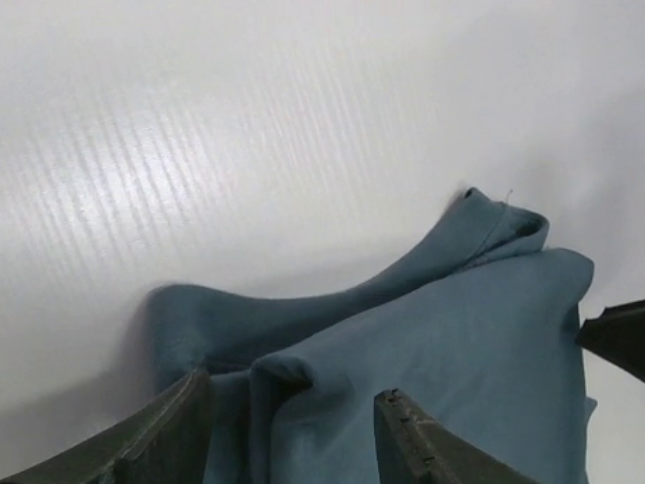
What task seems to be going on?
Handling or folding cloth.

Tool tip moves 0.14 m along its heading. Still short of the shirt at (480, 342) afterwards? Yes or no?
No.

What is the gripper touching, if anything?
Possibly the blue-grey cloth; contact isn't clear.

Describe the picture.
A folded piece of blue-grey fabric lies on a shiny white surface, with dark gripper fingers at the bottom edge and another dark pointed object at the right.

